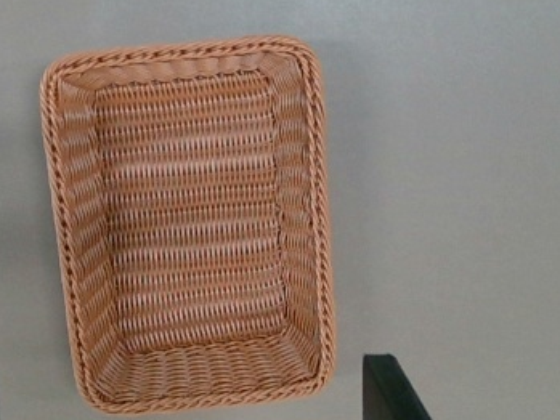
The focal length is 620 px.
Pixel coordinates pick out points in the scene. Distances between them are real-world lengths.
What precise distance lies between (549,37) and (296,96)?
0.846 ft

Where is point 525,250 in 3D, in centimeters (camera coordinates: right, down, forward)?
(24.6, 3.9, 65.9)

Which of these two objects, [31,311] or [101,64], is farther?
[31,311]

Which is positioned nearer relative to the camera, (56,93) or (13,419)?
(56,93)

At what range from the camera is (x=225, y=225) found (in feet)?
2.02

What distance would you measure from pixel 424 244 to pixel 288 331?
0.536ft

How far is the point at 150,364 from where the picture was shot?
0.64 meters

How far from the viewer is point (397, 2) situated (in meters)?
0.58

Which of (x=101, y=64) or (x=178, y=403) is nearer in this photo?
(x=101, y=64)

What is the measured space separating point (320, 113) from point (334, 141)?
0.243ft

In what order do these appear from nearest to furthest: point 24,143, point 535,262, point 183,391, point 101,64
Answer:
point 101,64 < point 24,143 < point 183,391 < point 535,262

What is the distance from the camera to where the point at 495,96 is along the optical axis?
614 mm

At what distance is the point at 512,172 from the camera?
63.6 centimetres

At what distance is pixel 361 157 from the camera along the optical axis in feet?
2.02

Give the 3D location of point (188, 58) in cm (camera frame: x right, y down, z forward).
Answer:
(-7.8, -13.0, 51.9)

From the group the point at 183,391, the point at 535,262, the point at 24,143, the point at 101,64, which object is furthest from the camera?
the point at 535,262

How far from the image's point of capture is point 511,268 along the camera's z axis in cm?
66.2

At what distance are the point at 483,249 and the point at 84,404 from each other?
437 mm

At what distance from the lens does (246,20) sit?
22.37 inches

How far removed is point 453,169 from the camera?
62.8cm

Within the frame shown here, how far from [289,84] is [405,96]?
122mm

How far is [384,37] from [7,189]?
0.39 meters

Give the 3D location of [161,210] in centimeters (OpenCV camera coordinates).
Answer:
(-11.7, 0.0, 60.5)
